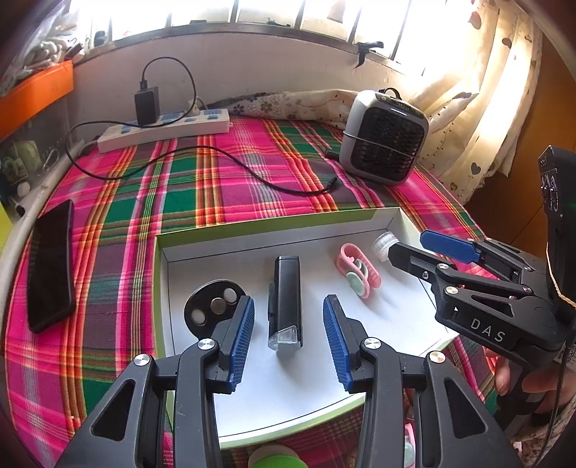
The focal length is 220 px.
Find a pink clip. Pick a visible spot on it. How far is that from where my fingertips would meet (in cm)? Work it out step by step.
Where the fingertips would meet: at (287, 302), depth ~ 13.1 cm
Pink clip: at (346, 262), depth ~ 18.2 cm
Forward = object depth - fingertip depth = 18.2 - 13.1 = 5.1 cm
Right of the fingertips ~ 5.0 cm
Down from the fingertips ~ -2.0 cm
Total distance = sqrt(forward**2 + right**2 + down**2) = sqrt(5.1**2 + 5.0**2 + (-2.0)**2) = 7.4 cm
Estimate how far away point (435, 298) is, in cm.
10.4
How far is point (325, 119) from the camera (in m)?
0.429
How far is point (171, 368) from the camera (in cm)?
6.6
